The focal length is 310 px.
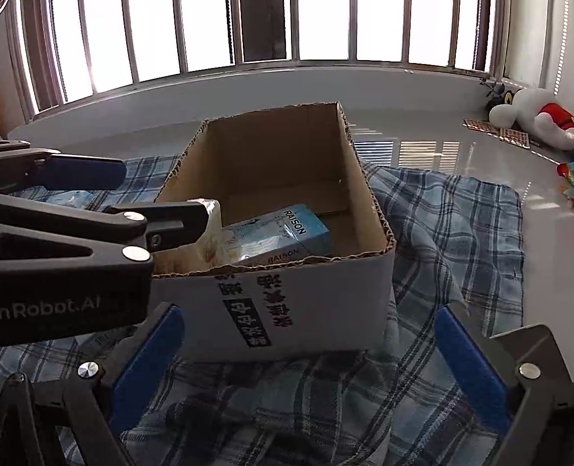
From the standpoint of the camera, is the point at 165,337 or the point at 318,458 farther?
the point at 318,458

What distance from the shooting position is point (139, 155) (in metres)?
0.477

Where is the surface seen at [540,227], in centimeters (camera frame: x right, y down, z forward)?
(29.4, -0.3, 26.5)

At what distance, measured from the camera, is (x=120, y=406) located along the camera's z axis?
0.060 meters

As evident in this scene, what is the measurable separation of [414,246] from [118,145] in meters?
0.564

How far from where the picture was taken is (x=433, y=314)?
202 millimetres

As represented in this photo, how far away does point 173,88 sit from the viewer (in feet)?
1.754

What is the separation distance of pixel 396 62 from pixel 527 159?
0.335 metres

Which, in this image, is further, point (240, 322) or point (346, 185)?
point (346, 185)

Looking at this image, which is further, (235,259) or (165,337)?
(235,259)

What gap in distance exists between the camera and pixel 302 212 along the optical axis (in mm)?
259

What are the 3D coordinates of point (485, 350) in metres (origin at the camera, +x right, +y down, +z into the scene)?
(0.055, 0.034, 0.068)

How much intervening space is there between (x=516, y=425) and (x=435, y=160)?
417 mm

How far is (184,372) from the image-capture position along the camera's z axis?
0.587 feet

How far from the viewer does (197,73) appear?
21.71 inches

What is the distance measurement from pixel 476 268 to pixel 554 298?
0.090 m

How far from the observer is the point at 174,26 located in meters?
0.488
